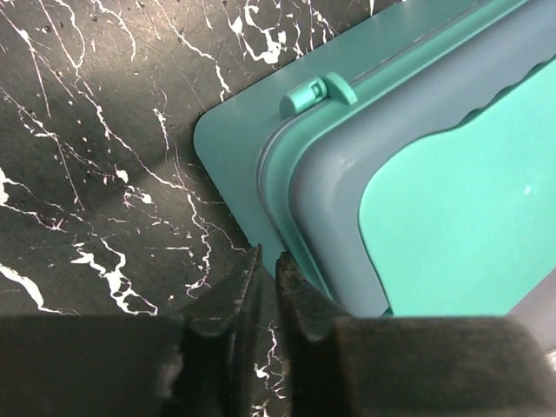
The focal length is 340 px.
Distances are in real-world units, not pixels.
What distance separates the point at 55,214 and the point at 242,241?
0.433 feet

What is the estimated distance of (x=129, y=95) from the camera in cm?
20.9

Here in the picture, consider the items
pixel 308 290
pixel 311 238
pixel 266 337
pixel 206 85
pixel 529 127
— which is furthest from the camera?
pixel 266 337

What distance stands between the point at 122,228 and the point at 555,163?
248mm

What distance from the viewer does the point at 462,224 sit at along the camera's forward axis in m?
0.141

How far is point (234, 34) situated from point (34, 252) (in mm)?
191

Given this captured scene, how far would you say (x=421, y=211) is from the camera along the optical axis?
0.128 metres

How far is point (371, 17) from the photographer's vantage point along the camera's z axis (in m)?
0.260

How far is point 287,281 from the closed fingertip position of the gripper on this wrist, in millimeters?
46

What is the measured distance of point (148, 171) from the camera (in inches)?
8.97

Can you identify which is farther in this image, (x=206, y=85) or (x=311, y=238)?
(x=206, y=85)

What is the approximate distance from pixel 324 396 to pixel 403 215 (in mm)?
90

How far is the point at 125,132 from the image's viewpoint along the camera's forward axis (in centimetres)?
21.5

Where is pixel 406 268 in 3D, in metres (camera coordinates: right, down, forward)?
(0.053, 0.023, 0.134)

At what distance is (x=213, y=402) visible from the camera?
0.062 metres

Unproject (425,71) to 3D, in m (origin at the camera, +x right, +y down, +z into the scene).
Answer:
(0.055, -0.050, 0.121)

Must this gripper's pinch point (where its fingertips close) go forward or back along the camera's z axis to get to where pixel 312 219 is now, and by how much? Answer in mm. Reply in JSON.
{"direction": "back", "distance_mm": 37}

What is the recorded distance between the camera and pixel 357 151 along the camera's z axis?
4.30 inches

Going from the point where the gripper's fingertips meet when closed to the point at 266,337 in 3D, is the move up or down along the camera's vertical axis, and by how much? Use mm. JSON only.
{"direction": "down", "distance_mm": 100}

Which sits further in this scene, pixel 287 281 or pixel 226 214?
pixel 226 214

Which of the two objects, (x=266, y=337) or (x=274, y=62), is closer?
(x=274, y=62)

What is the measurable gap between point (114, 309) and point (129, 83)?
6.20 inches

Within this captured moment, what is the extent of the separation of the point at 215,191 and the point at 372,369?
23.1 centimetres

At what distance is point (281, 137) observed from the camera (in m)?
0.119

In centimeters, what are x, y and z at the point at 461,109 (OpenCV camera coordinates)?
(6.9, -3.7, 12.3)

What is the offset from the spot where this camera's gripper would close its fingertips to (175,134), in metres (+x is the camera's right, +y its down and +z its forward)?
(-0.063, -0.070, 0.079)

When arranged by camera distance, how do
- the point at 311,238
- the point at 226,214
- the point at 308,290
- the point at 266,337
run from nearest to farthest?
the point at 308,290 < the point at 311,238 < the point at 226,214 < the point at 266,337
